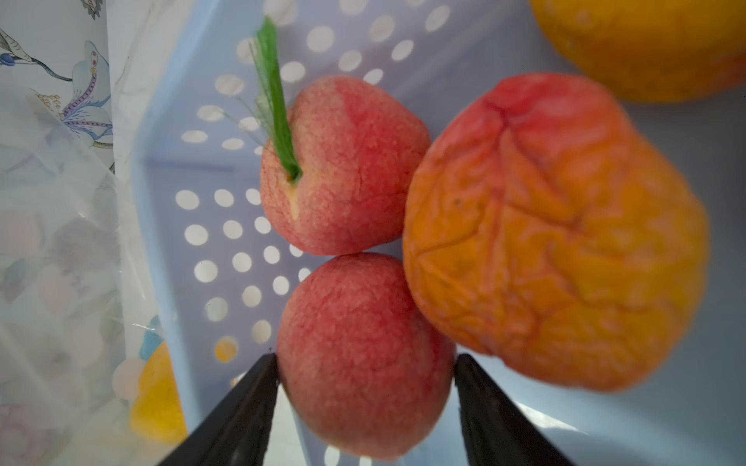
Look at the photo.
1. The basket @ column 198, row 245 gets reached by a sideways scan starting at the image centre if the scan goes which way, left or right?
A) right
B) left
B
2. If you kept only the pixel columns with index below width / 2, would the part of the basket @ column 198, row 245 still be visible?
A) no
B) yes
B
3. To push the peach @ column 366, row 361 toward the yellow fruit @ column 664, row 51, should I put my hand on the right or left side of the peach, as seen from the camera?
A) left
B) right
A
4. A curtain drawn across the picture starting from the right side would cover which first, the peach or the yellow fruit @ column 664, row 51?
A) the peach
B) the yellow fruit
B
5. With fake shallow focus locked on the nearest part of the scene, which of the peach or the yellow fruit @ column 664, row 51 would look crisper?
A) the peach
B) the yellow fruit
B
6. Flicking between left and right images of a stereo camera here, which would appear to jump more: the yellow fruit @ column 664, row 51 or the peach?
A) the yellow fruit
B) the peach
A
